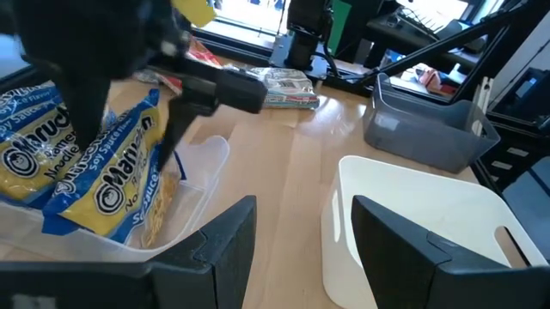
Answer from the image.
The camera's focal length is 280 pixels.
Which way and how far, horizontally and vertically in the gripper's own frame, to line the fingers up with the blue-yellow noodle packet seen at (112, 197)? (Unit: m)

0.124 m left and 0.036 m down.

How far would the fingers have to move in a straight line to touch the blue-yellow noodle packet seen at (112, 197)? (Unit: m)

0.148 m.

